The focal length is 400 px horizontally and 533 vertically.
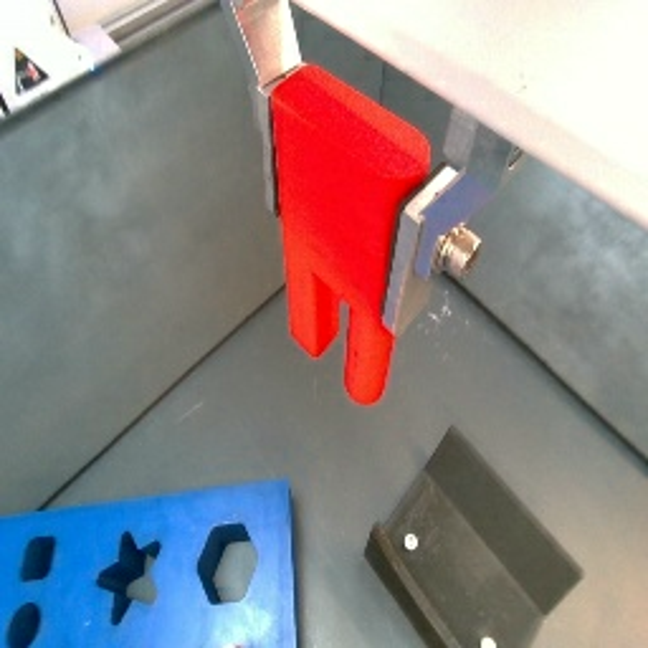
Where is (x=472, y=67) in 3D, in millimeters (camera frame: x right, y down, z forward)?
(27, -34, 69)

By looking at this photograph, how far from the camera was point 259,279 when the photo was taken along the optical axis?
423mm

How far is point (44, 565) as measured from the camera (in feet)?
1.004

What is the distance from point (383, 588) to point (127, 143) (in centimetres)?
36.1

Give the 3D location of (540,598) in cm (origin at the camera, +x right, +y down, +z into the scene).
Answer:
(17.2, 15.7, 30.1)

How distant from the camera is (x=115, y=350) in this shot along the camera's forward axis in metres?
0.361

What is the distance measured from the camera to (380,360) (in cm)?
16.5

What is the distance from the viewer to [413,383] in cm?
39.2

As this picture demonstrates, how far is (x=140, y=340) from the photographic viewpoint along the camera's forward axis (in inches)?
14.60

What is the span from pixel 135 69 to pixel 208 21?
0.079 meters

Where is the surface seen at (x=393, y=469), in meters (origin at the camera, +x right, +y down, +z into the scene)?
(0.069, 0.097, 0.357)

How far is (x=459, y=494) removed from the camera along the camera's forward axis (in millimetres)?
332

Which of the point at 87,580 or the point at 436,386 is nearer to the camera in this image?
the point at 87,580

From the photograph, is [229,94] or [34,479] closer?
[34,479]

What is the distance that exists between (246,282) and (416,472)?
21.9 centimetres

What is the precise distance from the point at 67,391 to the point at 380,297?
32.3cm

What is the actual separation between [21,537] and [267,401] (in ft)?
0.678

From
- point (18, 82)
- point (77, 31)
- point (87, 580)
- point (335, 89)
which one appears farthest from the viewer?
point (77, 31)

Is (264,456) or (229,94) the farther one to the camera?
(229,94)

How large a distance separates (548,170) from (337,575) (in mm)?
343

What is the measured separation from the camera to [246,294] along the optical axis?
1.369ft

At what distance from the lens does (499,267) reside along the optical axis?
40.6 centimetres

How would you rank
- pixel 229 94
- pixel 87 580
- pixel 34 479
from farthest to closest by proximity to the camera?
pixel 229 94, pixel 34 479, pixel 87 580
